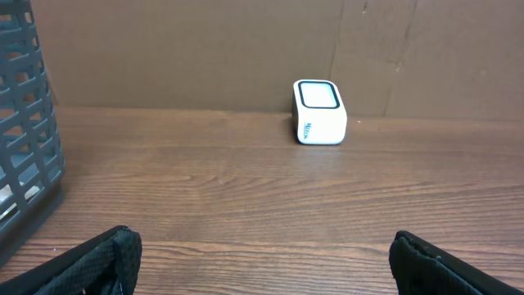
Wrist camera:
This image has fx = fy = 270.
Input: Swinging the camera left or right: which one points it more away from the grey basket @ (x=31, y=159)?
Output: Right.
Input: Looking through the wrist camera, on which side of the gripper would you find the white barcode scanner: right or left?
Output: Right.
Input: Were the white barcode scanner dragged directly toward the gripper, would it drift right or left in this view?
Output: Left.
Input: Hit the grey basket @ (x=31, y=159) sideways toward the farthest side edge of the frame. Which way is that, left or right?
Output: Right.
